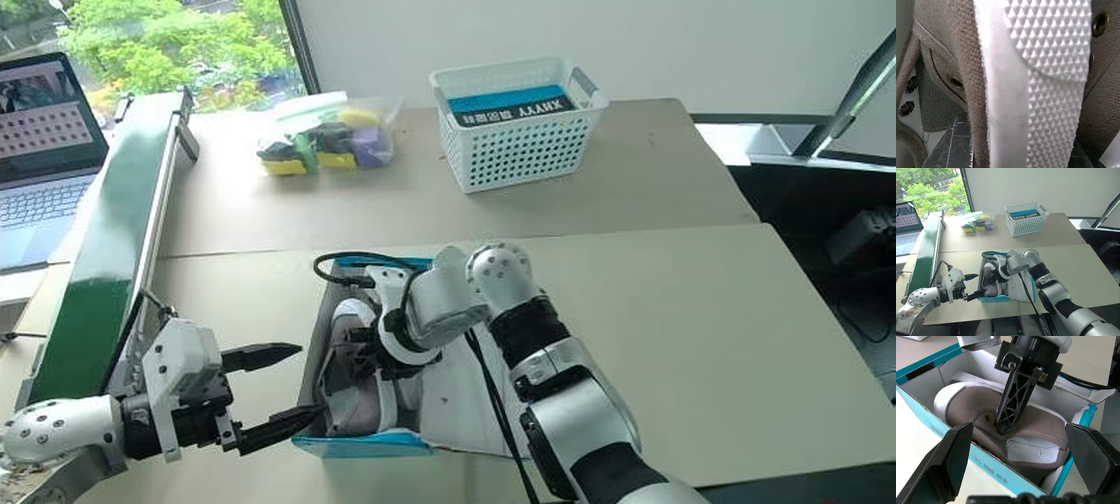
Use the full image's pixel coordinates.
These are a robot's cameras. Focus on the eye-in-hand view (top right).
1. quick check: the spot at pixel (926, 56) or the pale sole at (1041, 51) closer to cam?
Closer: the pale sole at (1041, 51)
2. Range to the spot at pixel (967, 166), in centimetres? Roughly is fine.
The spot at pixel (967, 166) sits about 6 centimetres away.
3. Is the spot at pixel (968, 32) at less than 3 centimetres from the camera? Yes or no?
no
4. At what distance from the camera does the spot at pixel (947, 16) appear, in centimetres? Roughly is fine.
It's about 6 centimetres away.
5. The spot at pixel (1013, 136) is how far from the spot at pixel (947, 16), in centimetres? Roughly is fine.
About 3 centimetres apart.
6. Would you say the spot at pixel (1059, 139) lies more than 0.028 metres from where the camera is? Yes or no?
yes
